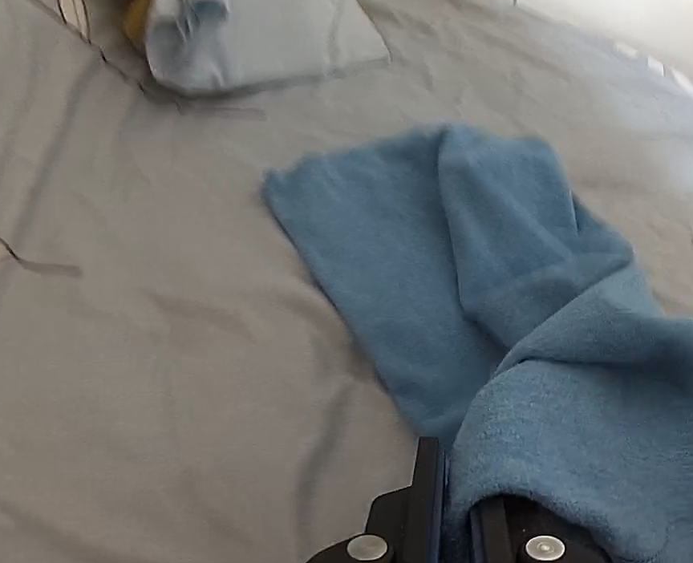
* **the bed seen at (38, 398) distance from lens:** 8.8in.
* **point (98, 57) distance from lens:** 13.8in.
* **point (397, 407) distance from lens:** 9.5in.
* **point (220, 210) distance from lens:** 12.7in.
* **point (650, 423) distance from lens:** 4.7in.
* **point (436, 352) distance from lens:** 10.1in.
